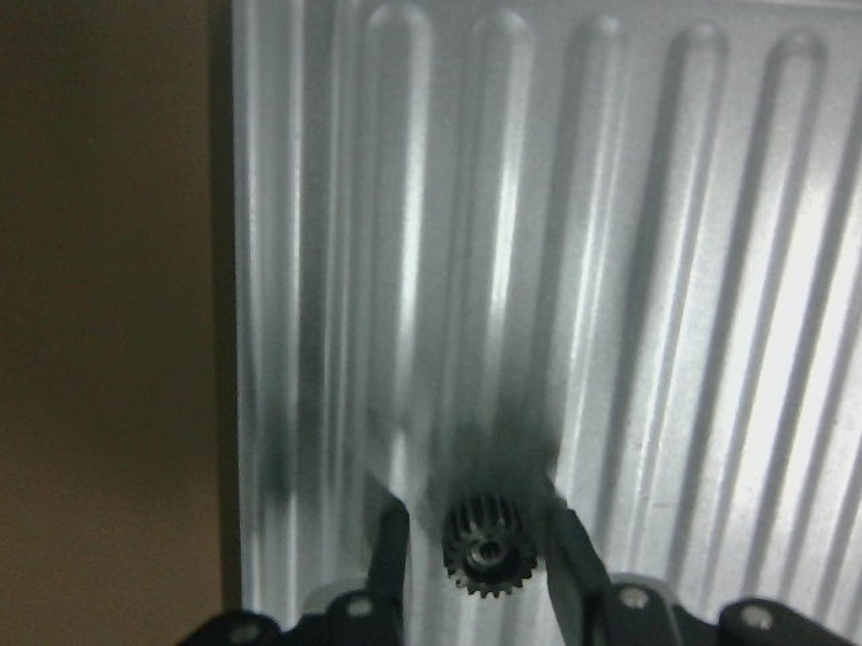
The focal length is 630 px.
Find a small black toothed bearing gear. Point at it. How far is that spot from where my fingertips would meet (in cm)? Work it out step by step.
Where the fingertips would meet: at (479, 548), depth ~ 16.0 cm
Small black toothed bearing gear: at (489, 548), depth ~ 14.6 cm
Ahead = object depth - fingertip depth = 14.6 - 16.0 = -1.4 cm
Right of the fingertips ~ 0.1 cm
Down from the fingertips ~ -0.5 cm
Distance = sqrt(ahead**2 + right**2 + down**2) = sqrt((-1.4)**2 + 0.1**2 + (-0.5)**2) = 1.5 cm
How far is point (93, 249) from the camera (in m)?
0.138
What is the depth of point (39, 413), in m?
0.148
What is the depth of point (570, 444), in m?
0.148
